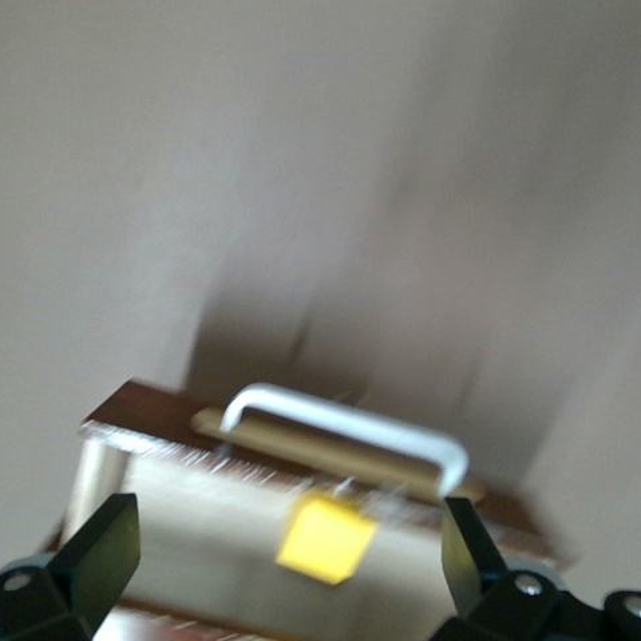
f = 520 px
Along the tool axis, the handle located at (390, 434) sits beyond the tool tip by 174 millimetres.
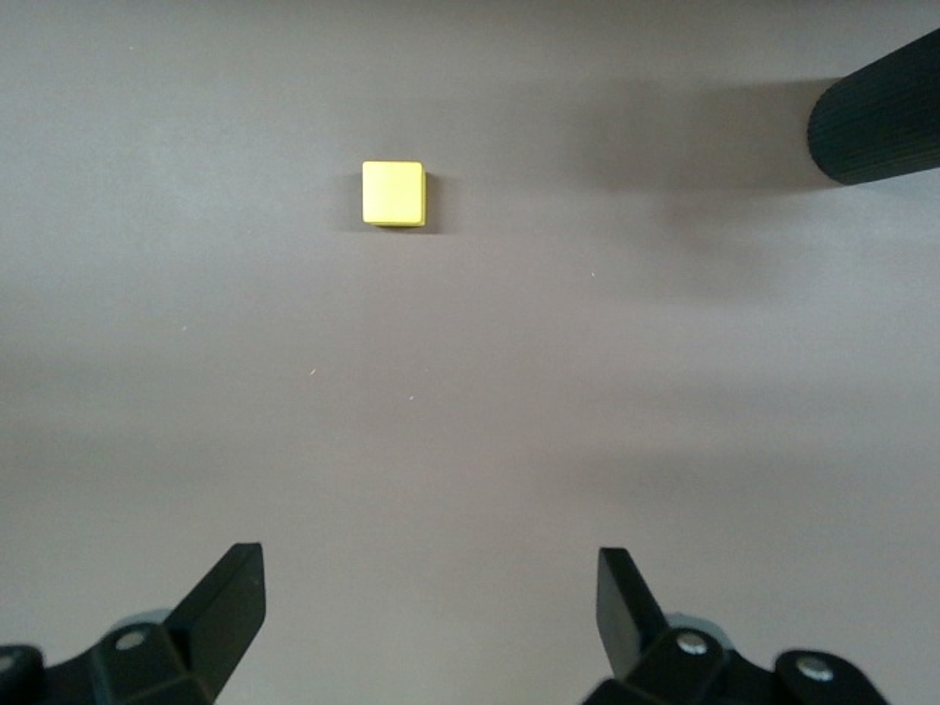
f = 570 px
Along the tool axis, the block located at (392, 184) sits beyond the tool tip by 333 millimetres.
